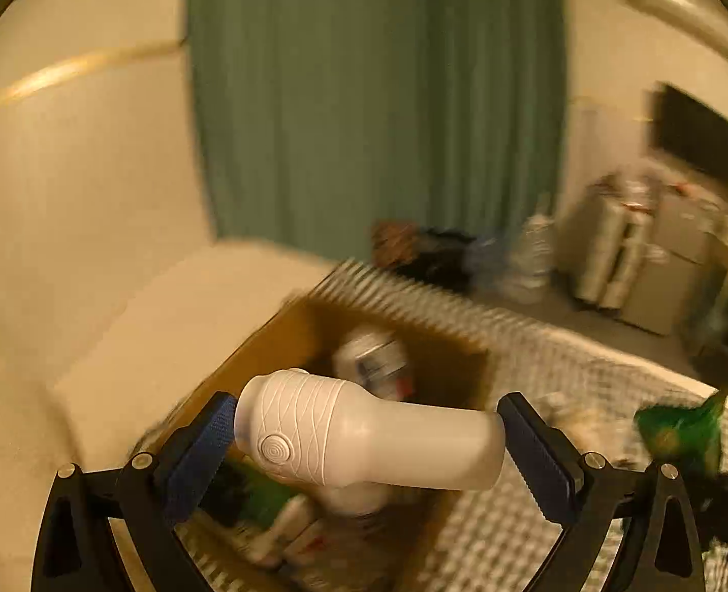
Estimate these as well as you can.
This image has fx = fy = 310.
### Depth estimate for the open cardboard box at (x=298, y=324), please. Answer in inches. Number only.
13.9

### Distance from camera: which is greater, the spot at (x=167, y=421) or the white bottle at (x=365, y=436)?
spot at (x=167, y=421)

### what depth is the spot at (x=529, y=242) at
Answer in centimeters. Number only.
137.4

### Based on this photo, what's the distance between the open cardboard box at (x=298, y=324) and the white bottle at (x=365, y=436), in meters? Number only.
0.270

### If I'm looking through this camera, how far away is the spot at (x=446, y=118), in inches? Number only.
68.9

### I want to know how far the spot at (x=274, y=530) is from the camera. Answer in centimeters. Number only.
20.0

